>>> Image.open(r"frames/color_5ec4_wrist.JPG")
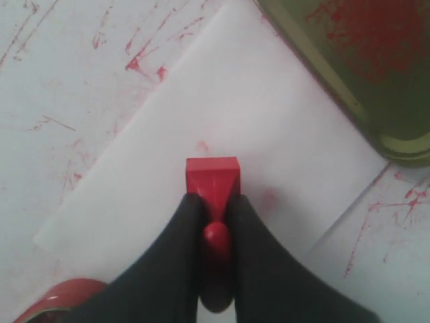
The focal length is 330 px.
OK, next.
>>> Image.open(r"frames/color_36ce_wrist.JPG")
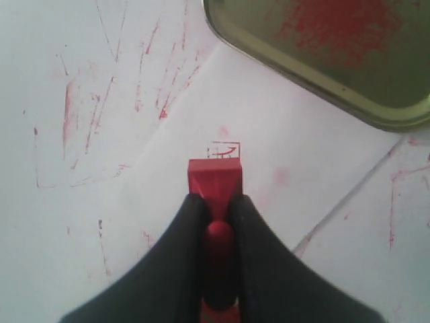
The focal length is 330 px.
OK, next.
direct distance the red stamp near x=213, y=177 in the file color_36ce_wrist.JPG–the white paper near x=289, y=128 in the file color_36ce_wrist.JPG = 8.2 centimetres.
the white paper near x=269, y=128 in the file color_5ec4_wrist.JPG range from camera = 15.4 centimetres.
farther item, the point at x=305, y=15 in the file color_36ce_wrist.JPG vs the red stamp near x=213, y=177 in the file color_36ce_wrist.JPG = The point at x=305, y=15 in the file color_36ce_wrist.JPG.
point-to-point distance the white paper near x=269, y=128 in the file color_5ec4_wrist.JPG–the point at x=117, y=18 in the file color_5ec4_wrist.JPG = 8.2 centimetres.
